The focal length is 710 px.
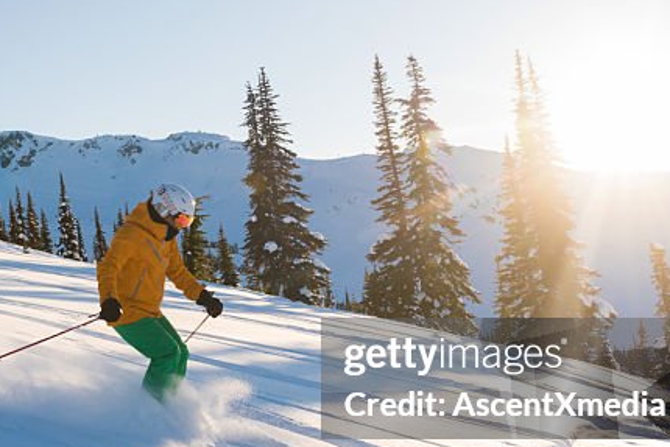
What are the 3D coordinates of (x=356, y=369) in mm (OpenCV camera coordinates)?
(165, 1800, 9112)

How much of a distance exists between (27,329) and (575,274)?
27912 mm

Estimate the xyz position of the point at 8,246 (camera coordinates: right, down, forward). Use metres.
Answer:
(-12.20, 0.94, 24.75)

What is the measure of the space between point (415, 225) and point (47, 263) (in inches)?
665

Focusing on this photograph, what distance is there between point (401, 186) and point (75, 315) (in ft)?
75.2

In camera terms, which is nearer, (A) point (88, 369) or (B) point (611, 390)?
(A) point (88, 369)

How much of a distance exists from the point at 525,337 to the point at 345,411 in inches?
916

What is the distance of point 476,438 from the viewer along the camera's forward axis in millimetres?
6601

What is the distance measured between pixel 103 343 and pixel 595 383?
28.9 ft

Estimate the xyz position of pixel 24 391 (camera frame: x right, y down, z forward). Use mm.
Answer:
(-2316, 1273, 4980)

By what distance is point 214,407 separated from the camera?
5804mm

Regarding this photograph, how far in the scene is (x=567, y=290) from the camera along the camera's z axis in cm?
3197

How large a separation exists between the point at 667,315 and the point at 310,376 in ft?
150

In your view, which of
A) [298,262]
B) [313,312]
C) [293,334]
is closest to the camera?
[293,334]

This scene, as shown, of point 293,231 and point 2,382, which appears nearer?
point 2,382

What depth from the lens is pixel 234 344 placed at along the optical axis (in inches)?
369

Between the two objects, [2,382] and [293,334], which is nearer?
[2,382]

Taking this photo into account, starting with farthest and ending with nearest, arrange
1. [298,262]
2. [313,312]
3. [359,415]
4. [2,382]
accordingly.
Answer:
[298,262] > [313,312] > [359,415] > [2,382]

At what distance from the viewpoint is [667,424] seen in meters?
10.8

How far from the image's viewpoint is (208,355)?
8.19 meters

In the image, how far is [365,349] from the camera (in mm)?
11090

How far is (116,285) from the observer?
5.47m

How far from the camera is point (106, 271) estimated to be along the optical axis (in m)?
5.43
